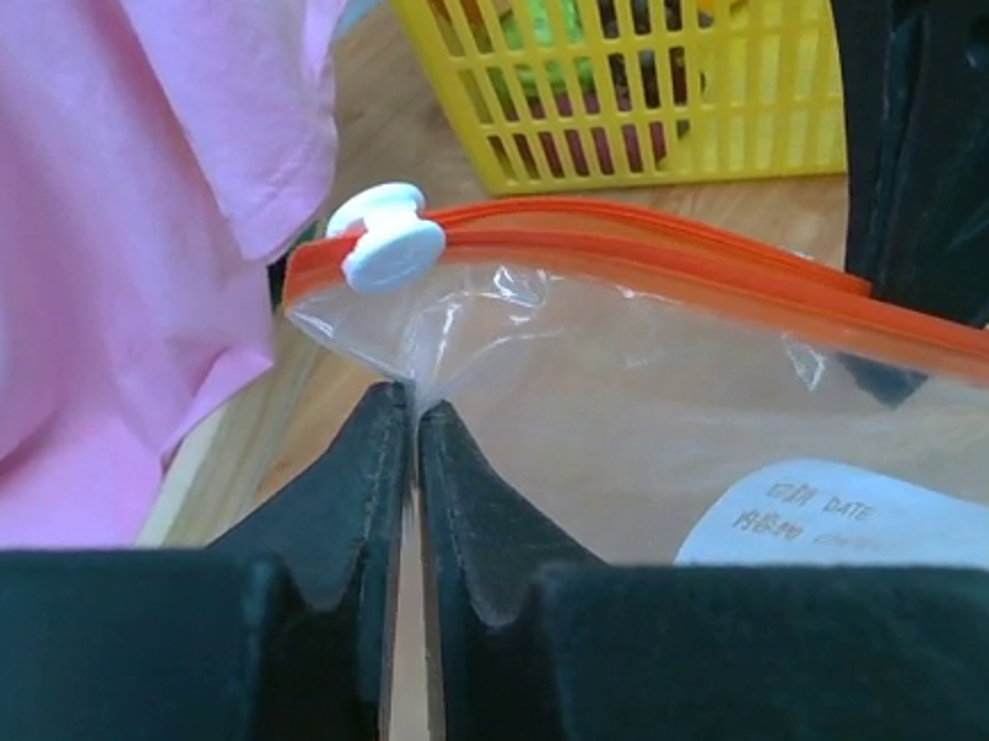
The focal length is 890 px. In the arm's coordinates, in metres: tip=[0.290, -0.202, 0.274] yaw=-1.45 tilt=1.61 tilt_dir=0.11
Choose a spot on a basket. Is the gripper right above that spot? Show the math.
Basket: at (614, 32)
Going straight down, the gripper lands at: (409, 411)
Gap right in the image ≈ 0.055 m
Gap up in the image ≈ 0.297 m
Image right, in the arm's axes = (cos(yaw), sin(yaw)) = (cos(-1.45), sin(-1.45)) = (0.121, -0.993)
Image up, in the arm's axes = (-sin(yaw), cos(yaw)) = (0.993, 0.121)
Move = gap right · image right + gap up · image up = 0.055 · (0.121, -0.993) + 0.297 · (0.993, 0.121) = (0.302, -0.019) m
New position = tip + move = (0.290, -0.202) + (0.302, -0.019) = (0.592, -0.221) m
Distance to move = √(0.302² + (-0.019)²) = 0.303 m
Lined up (within 0.02 m)? 0.303 ≥ 0.02, so no
